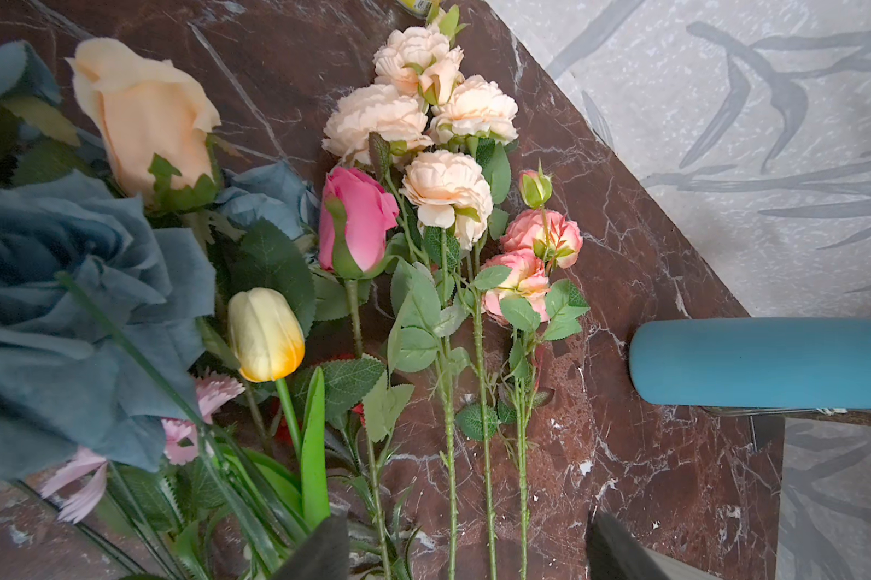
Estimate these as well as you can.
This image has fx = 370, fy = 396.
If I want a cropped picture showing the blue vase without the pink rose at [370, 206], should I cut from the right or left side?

left

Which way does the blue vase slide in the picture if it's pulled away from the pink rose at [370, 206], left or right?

right

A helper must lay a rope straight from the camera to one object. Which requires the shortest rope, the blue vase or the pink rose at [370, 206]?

the pink rose

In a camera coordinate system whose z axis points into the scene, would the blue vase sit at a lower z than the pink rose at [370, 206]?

no

